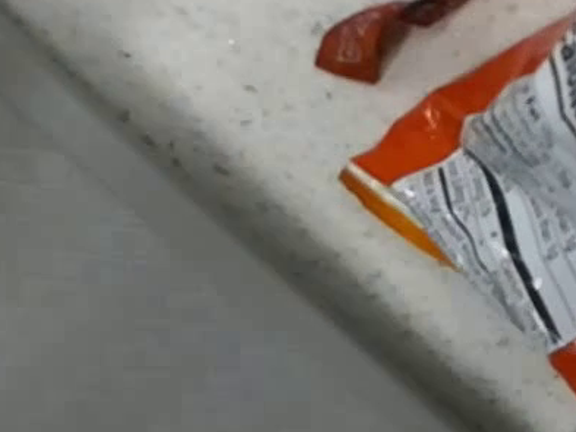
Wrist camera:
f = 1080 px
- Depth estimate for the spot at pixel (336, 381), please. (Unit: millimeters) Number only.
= 248
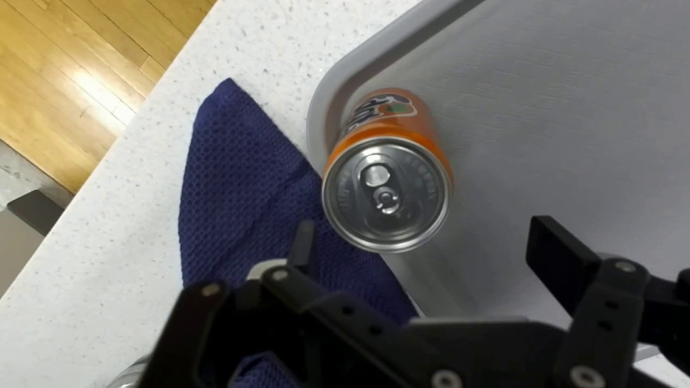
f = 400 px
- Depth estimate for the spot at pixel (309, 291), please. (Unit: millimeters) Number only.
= 107
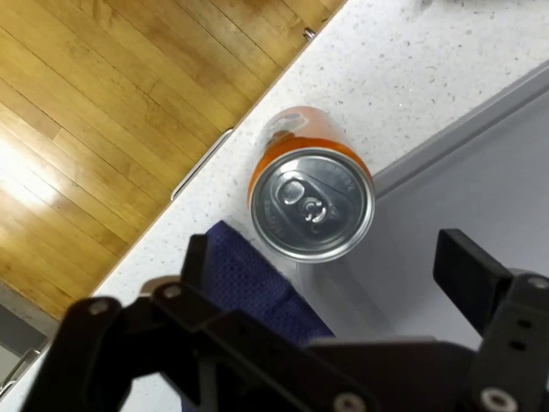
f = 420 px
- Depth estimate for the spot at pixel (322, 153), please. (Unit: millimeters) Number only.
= 175
